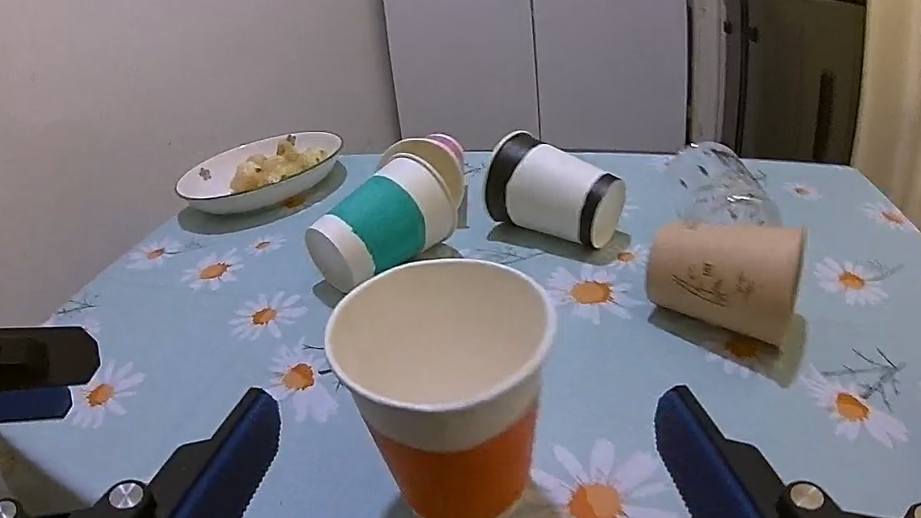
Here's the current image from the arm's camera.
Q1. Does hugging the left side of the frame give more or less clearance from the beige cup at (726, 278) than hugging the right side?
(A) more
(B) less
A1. A

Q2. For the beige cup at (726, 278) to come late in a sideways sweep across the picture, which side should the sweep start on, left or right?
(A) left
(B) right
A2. A

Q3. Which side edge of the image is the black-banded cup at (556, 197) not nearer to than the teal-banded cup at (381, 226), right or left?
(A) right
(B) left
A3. B

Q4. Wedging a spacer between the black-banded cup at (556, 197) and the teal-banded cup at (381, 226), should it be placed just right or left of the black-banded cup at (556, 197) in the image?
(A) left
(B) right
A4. A

